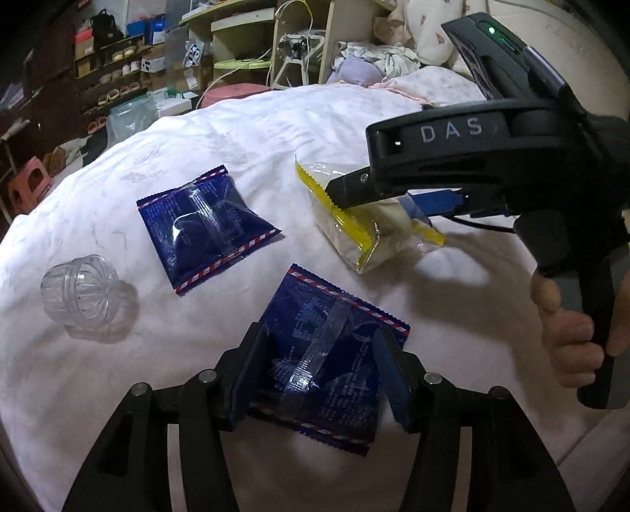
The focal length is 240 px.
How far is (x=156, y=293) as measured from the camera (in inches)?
4.60

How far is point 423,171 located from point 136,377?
0.494 feet

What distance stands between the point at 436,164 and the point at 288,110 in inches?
12.85

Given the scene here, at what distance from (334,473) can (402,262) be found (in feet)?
0.426

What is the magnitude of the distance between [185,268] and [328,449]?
12.1 centimetres

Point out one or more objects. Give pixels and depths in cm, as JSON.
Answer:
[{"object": "white bedcover", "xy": [315, 130], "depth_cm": 25.8}]

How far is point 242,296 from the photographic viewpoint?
0.411 feet

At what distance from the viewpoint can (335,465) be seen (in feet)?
0.263

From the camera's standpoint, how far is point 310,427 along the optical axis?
89mm

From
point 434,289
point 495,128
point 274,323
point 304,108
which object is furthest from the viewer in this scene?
point 304,108

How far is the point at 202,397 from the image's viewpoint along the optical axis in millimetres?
63

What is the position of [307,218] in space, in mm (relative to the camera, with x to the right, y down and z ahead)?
(-8, -36, 167)

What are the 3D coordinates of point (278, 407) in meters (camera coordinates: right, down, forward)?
(-0.017, 0.059, 0.093)

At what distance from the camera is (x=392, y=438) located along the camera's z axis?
0.292 ft

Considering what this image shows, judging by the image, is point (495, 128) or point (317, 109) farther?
point (317, 109)

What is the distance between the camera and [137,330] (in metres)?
0.102

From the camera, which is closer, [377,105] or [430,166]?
[430,166]

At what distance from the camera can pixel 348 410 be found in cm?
9.5
